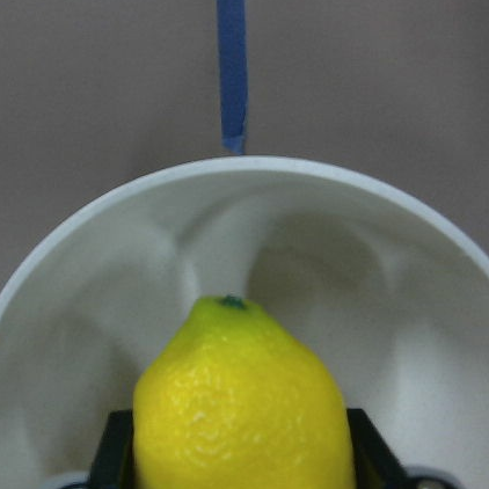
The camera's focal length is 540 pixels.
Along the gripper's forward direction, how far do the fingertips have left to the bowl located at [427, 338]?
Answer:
The bowl located at [427, 338]: 25 millimeters.
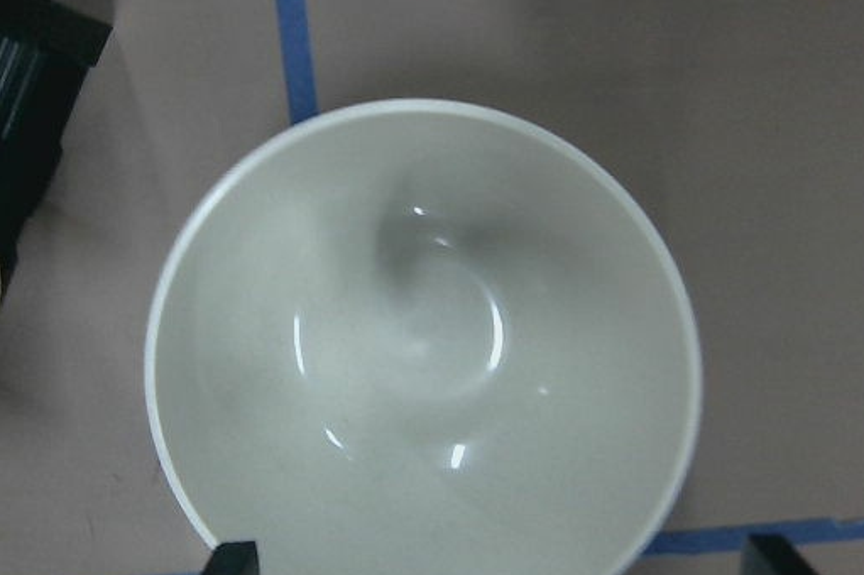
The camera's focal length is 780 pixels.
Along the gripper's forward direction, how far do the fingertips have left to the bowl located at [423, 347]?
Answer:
The bowl located at [423, 347]: 121 millimeters.
